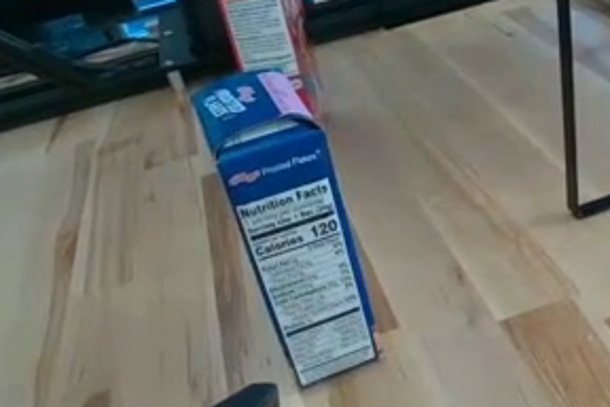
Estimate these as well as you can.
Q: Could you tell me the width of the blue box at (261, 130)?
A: 0.040 m
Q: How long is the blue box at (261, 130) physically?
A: 0.135 m
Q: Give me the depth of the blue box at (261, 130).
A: 0.249 m
